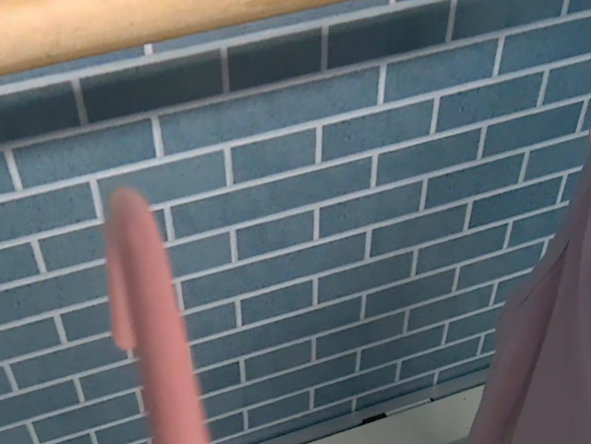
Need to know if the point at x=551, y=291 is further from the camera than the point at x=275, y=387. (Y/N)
N

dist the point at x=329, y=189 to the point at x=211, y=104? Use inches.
It comes to 6.1 inches.

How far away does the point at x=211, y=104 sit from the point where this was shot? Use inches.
Approximately 20.5 inches.

